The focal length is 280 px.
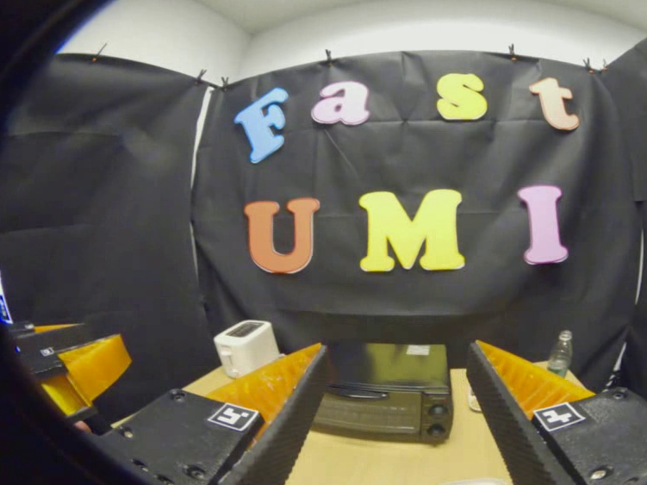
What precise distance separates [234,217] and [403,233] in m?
0.65

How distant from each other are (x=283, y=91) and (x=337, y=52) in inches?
13.87

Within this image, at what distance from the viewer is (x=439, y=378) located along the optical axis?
0.44 meters

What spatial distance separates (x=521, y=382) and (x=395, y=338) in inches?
35.43

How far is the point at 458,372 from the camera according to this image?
0.68 meters

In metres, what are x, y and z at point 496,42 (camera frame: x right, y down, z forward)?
(0.700, -1.082, 0.754)

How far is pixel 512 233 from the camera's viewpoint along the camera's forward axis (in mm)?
763

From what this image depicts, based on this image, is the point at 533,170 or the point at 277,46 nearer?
the point at 533,170

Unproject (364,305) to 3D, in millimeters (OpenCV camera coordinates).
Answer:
(140, 253, 949)

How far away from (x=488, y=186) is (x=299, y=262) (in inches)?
29.57

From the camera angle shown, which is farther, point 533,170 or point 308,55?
point 308,55

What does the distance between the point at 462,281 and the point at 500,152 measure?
550mm

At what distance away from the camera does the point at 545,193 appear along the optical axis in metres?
0.71

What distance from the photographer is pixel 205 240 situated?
1034mm

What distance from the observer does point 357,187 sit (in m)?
0.97

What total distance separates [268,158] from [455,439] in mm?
1196

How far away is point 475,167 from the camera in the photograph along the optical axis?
2.716ft

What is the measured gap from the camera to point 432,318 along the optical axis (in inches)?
33.78

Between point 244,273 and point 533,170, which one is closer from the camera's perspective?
point 533,170

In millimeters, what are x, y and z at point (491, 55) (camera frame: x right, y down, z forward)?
(644, -945, 759)

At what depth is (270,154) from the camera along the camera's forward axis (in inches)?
41.44
